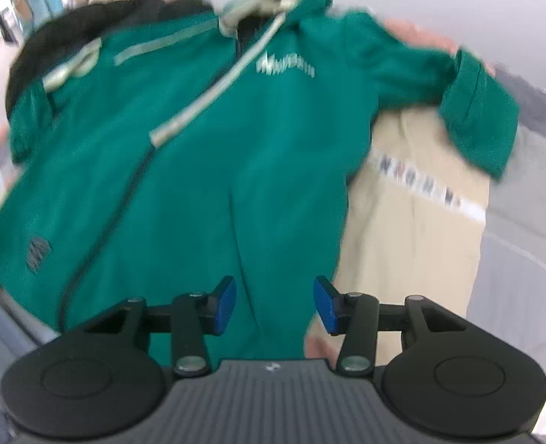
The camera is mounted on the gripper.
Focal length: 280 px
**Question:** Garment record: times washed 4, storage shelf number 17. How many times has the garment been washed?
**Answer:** 4 times

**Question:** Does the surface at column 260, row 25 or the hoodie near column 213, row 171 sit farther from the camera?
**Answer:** surface at column 260, row 25

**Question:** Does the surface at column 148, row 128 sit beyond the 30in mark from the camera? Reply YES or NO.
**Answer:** NO.

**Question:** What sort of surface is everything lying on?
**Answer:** It is lying on a pale grey surface.

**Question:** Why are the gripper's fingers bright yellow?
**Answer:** The gripper's fingers are actually black, not yellow.

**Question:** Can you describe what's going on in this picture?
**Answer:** A garment with large areas of green and beige fabric is spread out on a pale surface, with a dark strip running down part of it. Two black gripper fingers reach in from the bottom edge.

